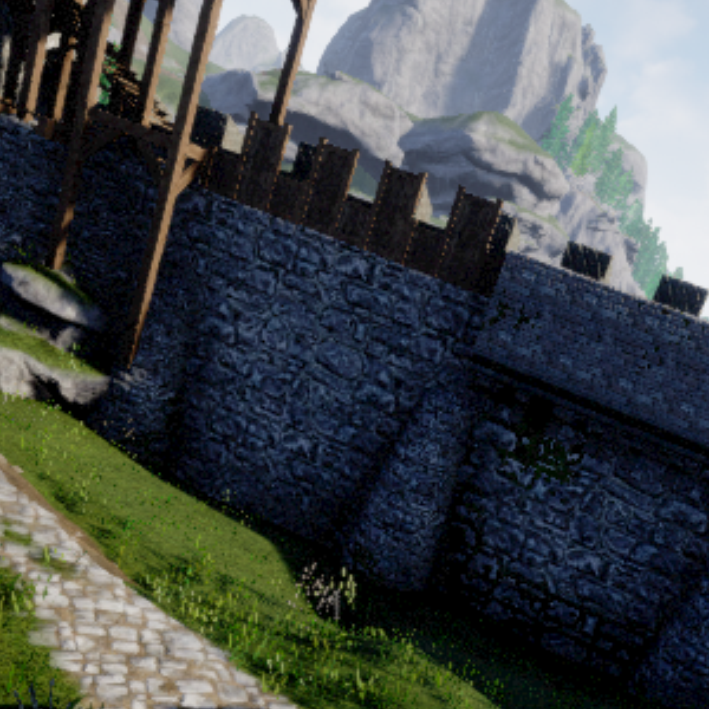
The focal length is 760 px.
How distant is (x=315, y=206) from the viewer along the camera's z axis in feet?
68.2

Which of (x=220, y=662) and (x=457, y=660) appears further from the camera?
(x=457, y=660)

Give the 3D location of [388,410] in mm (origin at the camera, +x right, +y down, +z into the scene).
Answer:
(1003, 1547, 20020)

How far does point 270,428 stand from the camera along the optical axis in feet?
70.6

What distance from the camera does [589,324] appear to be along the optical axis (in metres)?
17.4

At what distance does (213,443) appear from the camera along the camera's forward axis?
22.3 m

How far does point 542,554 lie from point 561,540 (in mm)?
627

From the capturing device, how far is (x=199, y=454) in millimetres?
22491

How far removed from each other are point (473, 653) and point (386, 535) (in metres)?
4.22

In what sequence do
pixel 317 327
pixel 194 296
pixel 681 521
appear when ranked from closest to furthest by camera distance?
pixel 681 521 < pixel 317 327 < pixel 194 296

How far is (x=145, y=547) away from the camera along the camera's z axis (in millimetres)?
14826

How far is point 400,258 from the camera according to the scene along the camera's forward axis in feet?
64.7

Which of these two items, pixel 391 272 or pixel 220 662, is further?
pixel 391 272

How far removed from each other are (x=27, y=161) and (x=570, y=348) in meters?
15.7

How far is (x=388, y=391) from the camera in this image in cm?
2001

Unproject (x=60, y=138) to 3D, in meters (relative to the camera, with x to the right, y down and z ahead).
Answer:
(-7.57, -5.47, 22.90)

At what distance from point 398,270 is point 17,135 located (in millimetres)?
11332

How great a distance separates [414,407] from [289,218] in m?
5.93

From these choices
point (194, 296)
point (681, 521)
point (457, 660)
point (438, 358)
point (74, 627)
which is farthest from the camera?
point (194, 296)

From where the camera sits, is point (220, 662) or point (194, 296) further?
point (194, 296)

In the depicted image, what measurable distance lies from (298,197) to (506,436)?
26.8 ft

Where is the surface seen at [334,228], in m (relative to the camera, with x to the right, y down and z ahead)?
(-0.34, -3.06, 20.51)

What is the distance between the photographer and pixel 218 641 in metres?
10.8
